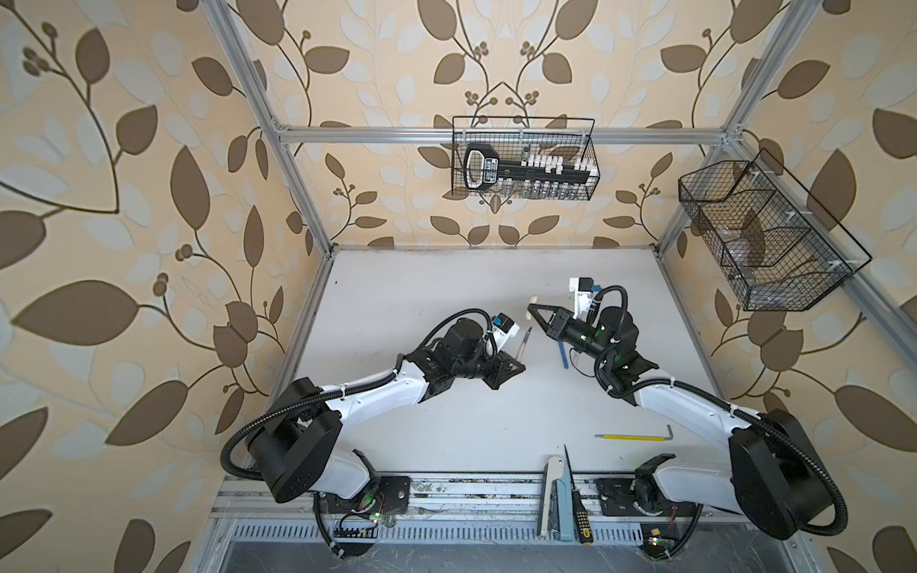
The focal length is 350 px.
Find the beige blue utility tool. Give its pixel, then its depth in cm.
(554, 478), 74.9 cm
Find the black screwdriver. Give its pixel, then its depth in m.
(583, 528), 0.690 m
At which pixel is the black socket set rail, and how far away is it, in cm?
(538, 175), 83.5 cm
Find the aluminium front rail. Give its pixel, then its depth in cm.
(357, 512), 66.6 cm
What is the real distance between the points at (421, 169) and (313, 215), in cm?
40.4
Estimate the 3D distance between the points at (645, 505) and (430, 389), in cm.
48.3
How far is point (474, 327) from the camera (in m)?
0.662
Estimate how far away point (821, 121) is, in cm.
69.5
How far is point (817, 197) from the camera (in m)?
0.678
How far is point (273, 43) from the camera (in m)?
0.795
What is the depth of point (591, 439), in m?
0.827
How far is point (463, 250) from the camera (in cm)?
123.5
